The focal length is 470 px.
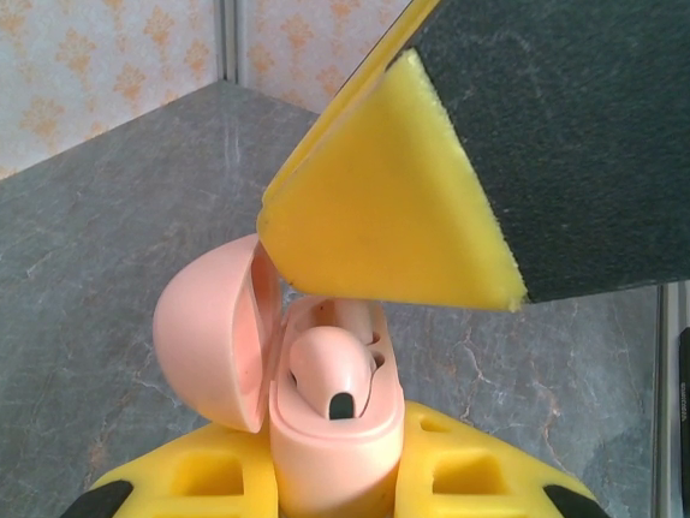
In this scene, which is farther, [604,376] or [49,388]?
[604,376]

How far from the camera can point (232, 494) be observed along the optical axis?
7.0 cm

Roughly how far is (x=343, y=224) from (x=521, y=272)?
0.080ft

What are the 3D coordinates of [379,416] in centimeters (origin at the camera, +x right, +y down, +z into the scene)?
(0.5, 2.1, 6.5)

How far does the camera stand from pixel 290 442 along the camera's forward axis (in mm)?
63

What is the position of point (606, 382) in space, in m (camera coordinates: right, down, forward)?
(0.236, 0.112, 0.433)

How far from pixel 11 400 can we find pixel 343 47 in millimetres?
628

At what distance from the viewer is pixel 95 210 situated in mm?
512

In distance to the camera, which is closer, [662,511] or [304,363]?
[304,363]

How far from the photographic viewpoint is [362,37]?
0.703m

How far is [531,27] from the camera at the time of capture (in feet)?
0.165

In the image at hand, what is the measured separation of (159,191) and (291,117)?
10.41 inches

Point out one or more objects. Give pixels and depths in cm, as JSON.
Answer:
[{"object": "pink charging case", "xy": [335, 447], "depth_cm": 6.1}]

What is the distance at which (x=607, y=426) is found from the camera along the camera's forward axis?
399mm

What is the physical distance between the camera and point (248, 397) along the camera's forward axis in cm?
6.4

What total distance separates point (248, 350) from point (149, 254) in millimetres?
445

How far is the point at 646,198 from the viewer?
0.057 m
